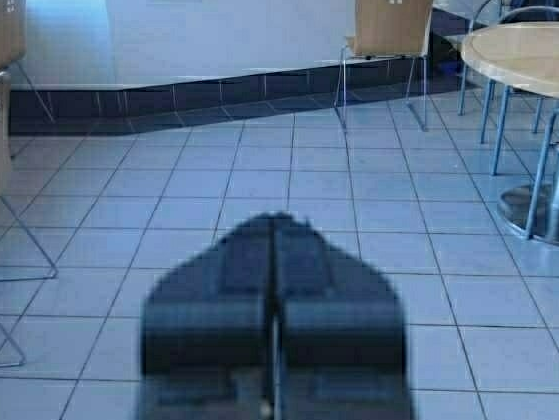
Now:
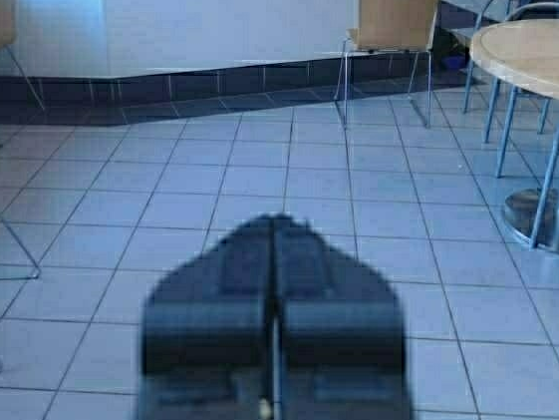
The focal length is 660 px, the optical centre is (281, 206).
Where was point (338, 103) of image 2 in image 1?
[337, 108]
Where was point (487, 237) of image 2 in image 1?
[485, 231]
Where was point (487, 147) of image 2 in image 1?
[483, 146]
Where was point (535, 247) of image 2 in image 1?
[530, 239]
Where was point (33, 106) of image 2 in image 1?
[41, 117]
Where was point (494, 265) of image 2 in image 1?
[491, 256]
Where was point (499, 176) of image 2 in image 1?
[495, 173]
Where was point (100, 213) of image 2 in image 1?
[111, 217]
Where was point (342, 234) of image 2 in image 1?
[343, 231]
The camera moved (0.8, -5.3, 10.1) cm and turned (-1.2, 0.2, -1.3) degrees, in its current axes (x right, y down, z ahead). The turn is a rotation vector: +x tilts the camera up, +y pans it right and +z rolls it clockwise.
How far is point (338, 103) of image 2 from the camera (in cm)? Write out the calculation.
Same point in image 1: (337, 108)
Lens distortion: small
Corrected for the turn = (337, 108) rotated by (1.2, -0.2, 1.3) degrees = (337, 95)
Parallax in y = 95 − 103 = -8 px, too small to triangulate
Depth ≈ 350.7 cm
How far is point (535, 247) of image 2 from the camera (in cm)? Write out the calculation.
Same point in image 1: (530, 239)
Lens distortion: small
Corrected for the turn = (530, 239) rotated by (1.2, -0.2, 1.3) degrees = (526, 231)
Parallax in y = 231 − 247 = -16 px
Pixels from centre = 231 − 206 = 25 px
Depth = (focal length × move down − pixels from centre × move ahead) / parallax = (660 × (-5.3) − 25 × 10.1) / (-16) = (-3498 − 252.5) / (-16) = -3750.5 / (-16) = 234.4 cm
